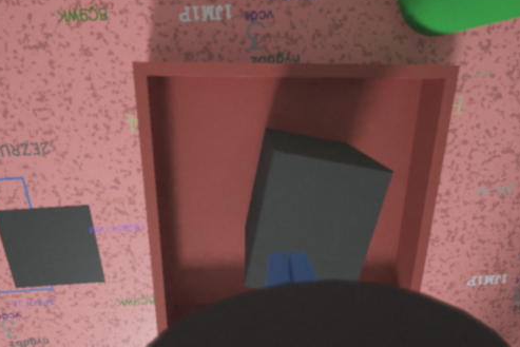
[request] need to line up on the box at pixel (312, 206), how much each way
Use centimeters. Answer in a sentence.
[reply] That's 1.6 cm to the right and 0.4 cm up.
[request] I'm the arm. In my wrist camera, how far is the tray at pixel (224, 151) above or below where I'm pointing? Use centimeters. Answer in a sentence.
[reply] The tray at pixel (224, 151) is 1.4 cm up.
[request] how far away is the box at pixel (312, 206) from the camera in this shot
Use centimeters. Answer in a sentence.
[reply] It's about 13.7 cm away.
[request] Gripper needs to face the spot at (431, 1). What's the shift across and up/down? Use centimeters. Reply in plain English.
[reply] 8.0 cm to the right and 10.0 cm up in the gripper's frame.
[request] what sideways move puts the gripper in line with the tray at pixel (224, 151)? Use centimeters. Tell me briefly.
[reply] 3.2 cm to the left, approximately.
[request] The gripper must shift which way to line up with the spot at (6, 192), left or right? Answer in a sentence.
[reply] For the spot at (6, 192), it's left.
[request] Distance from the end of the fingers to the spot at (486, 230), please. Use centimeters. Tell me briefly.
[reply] 20.5 cm, roughly.
